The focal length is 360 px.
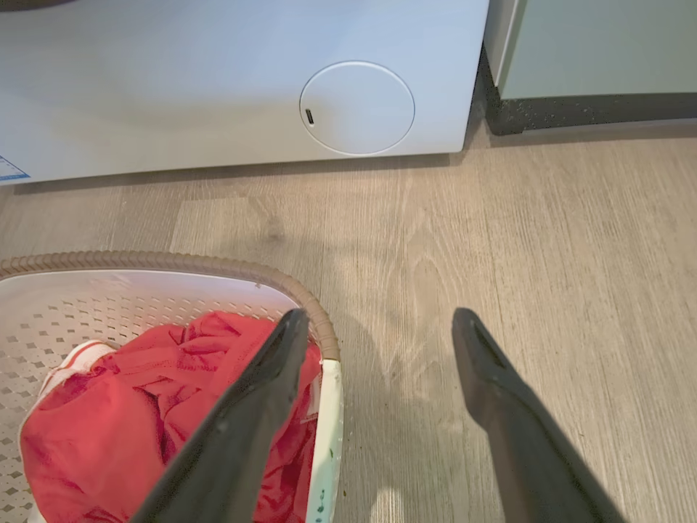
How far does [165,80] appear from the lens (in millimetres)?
317

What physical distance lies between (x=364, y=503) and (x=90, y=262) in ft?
0.911

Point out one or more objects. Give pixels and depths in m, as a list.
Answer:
- white washing machine (202, 87): 0.323 m
- grey cabinet (638, 43): 0.277 m

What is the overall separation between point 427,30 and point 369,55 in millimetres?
49

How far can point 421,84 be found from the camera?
31.2 centimetres

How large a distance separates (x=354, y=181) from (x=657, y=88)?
32.2 centimetres

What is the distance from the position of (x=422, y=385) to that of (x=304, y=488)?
0.129m

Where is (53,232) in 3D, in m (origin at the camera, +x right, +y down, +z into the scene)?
(-0.373, -0.037, 0.468)

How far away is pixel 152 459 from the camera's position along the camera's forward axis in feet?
0.861

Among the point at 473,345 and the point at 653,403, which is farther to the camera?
the point at 653,403

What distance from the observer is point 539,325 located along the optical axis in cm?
33.0

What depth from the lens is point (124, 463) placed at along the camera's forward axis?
26.5 centimetres

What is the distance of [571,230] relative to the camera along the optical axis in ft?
1.200

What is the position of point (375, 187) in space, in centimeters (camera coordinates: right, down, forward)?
(3.2, -8.7, 42.3)

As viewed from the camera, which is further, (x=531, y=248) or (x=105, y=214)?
(x=105, y=214)

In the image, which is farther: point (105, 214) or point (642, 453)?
point (105, 214)

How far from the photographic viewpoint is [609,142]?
40.7 cm

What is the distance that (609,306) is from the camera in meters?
0.327
